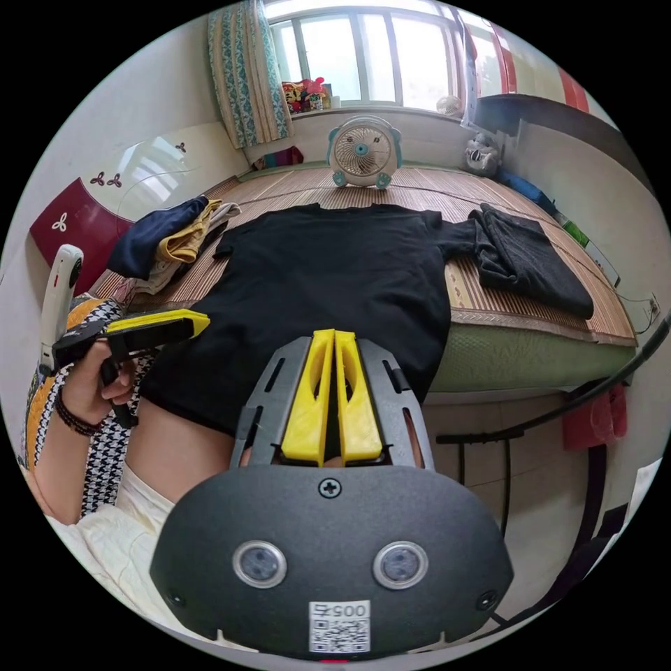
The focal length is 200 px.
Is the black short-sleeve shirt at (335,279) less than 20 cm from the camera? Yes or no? no
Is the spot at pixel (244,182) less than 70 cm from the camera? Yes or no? no
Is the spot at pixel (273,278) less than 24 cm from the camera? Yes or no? no
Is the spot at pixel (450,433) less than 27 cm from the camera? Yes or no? no
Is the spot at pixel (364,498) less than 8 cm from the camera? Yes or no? yes
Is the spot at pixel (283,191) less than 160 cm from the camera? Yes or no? yes
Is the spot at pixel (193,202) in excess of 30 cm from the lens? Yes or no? yes
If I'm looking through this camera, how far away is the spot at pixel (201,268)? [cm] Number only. 48.6
